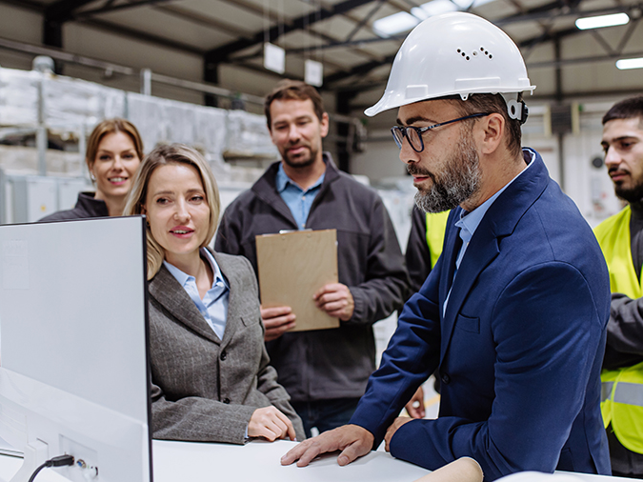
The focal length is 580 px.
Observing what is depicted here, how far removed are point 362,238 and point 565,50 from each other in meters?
13.4

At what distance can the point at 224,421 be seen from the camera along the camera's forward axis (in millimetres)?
1433

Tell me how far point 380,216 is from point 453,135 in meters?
1.13

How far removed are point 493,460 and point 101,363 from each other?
0.73 meters

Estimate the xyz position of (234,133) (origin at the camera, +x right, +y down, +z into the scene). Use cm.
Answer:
(-120, -149, 815)

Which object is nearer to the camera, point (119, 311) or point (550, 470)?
point (119, 311)

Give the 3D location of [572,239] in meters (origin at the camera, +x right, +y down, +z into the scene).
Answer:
(0.48, 0.00, 1.09)

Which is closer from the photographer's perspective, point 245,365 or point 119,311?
point 119,311

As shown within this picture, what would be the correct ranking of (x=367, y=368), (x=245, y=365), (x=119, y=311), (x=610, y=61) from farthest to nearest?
(x=610, y=61) > (x=367, y=368) > (x=245, y=365) > (x=119, y=311)

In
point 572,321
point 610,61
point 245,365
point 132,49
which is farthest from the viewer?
point 610,61

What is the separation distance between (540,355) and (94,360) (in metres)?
0.74

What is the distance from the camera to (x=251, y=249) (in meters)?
2.26

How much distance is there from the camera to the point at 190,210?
165 cm

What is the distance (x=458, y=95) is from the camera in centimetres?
123

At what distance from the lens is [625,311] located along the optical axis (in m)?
1.64

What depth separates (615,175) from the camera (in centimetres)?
191

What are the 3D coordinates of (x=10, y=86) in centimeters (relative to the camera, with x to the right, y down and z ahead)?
(-293, -146, 566)

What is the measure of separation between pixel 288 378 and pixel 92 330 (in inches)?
53.4

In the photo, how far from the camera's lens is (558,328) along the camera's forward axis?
3.36 ft

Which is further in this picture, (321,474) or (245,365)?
(245,365)

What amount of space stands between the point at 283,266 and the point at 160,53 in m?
10.3

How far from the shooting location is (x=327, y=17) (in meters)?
10.8

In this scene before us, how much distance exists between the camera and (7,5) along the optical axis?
8.76 meters
